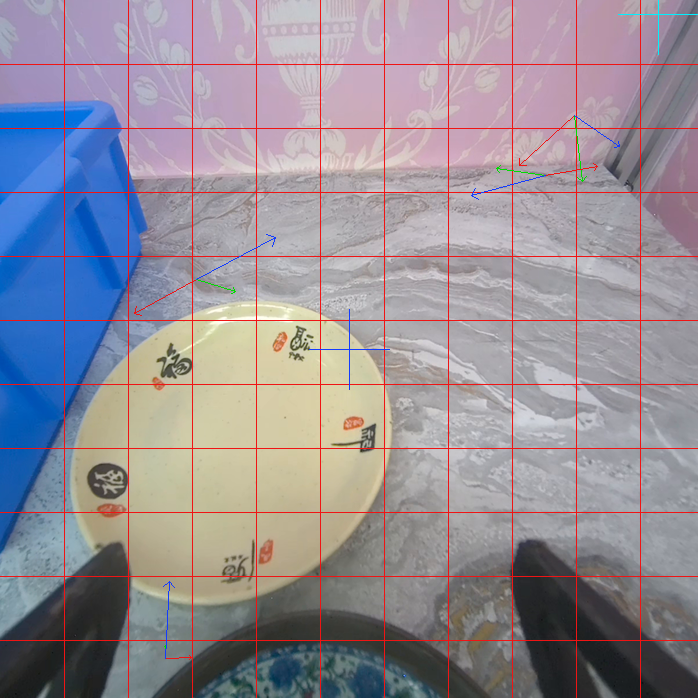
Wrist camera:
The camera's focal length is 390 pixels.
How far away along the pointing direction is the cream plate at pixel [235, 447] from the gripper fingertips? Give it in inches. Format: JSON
{"value_in": 3.8}
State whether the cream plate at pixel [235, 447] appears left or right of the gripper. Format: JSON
{"value": "left"}
